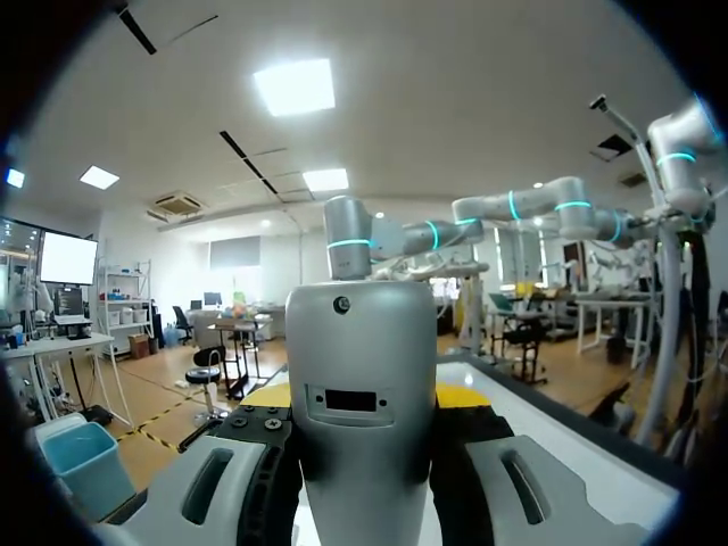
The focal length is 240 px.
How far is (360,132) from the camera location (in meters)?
2.18

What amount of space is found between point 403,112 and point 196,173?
2.63 metres

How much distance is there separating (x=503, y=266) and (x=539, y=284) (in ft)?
3.04

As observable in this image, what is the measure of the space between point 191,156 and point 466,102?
296.9 cm

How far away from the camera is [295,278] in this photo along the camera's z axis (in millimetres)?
4835

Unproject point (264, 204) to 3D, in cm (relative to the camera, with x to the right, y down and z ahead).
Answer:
(-187.2, -137.6, 384.5)

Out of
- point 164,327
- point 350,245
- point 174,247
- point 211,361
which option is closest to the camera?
point 350,245

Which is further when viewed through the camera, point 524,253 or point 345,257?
point 524,253

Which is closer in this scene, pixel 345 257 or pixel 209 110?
pixel 345 257

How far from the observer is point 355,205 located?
52.8 cm

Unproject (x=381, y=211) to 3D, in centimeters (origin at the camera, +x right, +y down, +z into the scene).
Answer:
(22.2, -132.9, 440.9)

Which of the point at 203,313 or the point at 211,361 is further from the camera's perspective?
the point at 203,313

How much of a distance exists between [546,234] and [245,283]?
6.69 meters

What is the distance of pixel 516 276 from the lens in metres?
4.16

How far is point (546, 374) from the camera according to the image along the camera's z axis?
1958 millimetres

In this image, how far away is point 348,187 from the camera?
3555 mm

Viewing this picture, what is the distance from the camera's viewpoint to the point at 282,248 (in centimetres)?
483.2

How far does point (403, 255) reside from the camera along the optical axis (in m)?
0.68

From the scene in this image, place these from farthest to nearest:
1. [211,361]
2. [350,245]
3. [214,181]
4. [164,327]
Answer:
1. [164,327]
2. [214,181]
3. [211,361]
4. [350,245]

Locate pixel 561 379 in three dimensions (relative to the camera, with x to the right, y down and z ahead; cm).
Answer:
(197.0, 100.7, 174.4)

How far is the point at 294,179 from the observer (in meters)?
3.11

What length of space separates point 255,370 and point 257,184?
2616mm

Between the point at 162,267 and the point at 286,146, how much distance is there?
154.30 inches
